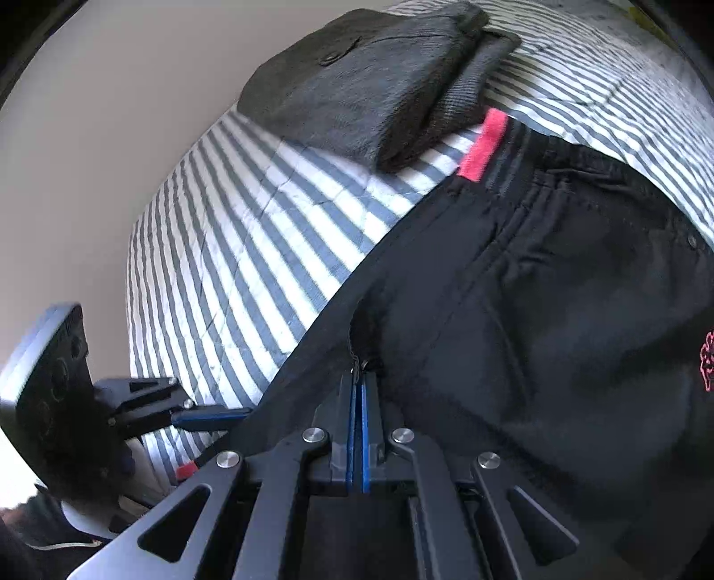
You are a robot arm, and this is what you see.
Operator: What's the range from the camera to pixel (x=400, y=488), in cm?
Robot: 6.5cm
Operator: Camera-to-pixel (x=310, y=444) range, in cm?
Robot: 7.5cm
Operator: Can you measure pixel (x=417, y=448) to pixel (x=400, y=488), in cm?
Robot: 1.4cm
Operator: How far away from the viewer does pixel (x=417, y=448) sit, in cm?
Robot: 7.4cm
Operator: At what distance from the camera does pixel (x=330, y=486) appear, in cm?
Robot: 6.6cm
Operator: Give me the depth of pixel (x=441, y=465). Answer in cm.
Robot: 6.6cm
